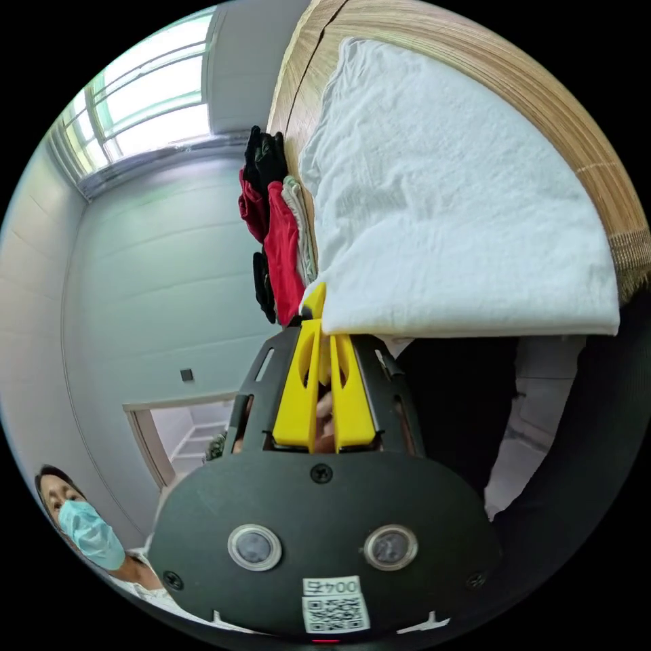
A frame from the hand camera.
distance from camera to pixel [207, 363]? -> 1.77 m
Tell me the distance from the viewpoint to pixel [175, 366]. -> 1.65 m
In this picture, how far from the camera is pixel [188, 236]? -> 1.66 m
What distance separates pixel [188, 236] from pixel [242, 361]? -> 1.56 m
Work out how far pixel [185, 194] is from the camera's viewpoint. -> 1.61 m
Pixel [242, 361] farther than pixel [286, 430] by? -> 1.82 m
Between pixel [185, 194] and pixel [207, 363], what's the distance? -> 2.11 m
For this image, determine the depth of pixel [203, 230]. -> 1.71 m
